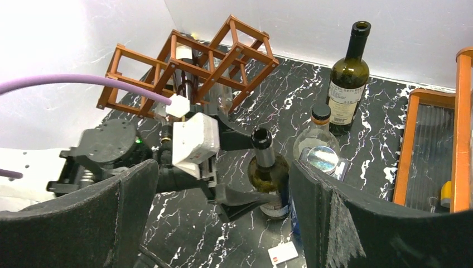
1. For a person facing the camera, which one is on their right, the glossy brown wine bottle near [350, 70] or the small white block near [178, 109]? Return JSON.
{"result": "the small white block"}
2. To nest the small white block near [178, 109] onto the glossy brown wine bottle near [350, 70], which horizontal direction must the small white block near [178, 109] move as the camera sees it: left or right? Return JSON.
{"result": "right"}
